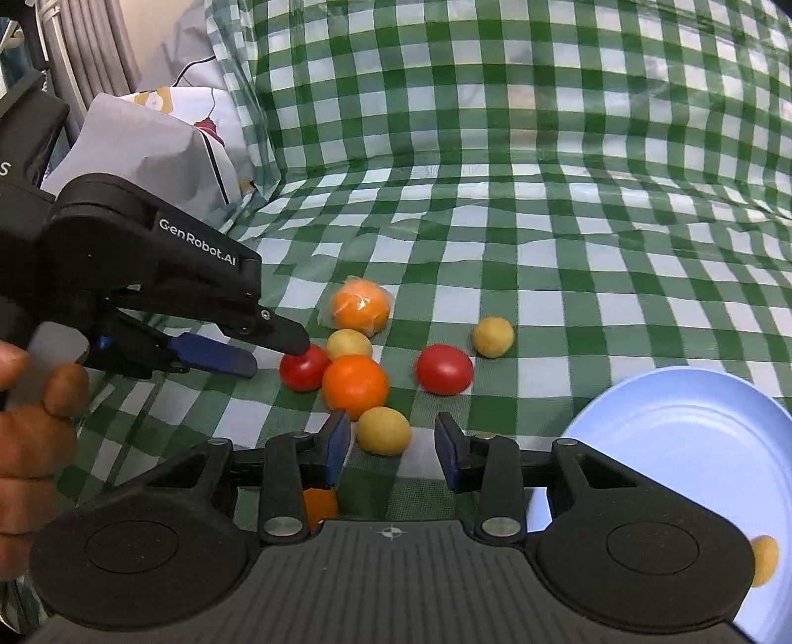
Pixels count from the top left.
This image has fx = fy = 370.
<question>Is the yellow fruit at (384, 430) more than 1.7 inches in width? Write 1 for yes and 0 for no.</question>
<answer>0</answer>
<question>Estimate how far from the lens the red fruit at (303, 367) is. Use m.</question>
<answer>Roughly 0.219 meters</answer>
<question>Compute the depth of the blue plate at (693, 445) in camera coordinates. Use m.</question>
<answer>Roughly 0.148 meters</answer>
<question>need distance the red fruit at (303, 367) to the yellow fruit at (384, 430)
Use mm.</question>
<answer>Roughly 67 millimeters</answer>
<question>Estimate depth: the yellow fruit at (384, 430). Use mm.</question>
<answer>Roughly 184 millimeters</answer>
